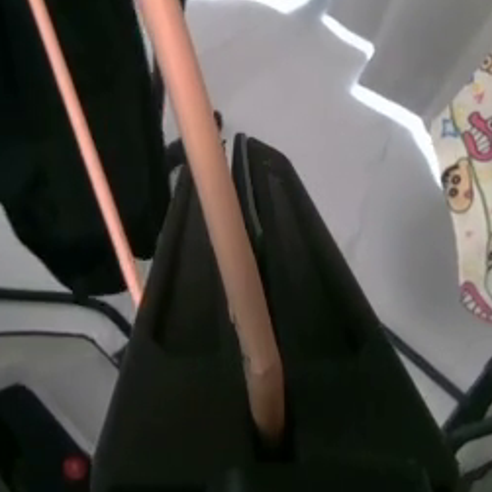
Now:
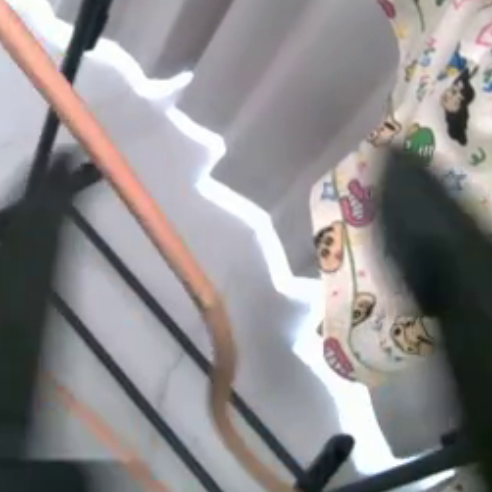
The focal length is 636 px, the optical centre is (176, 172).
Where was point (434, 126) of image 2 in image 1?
out of view
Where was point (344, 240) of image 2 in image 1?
[471, 177]
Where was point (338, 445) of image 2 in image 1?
out of view
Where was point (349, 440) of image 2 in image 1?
out of view
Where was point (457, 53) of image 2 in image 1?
out of view
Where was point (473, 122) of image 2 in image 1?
out of view
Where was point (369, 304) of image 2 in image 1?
out of view
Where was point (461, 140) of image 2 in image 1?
out of view
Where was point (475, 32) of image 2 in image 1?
out of view
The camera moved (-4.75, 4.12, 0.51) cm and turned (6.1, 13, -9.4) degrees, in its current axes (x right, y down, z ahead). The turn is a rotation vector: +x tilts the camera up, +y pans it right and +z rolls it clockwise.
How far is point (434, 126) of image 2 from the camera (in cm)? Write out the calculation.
In image 1: out of view, so can't triangulate
Depth ≈ 60.5 cm
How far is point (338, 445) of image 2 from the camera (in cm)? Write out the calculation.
In image 1: out of view, so can't triangulate
Depth ≈ 120.5 cm
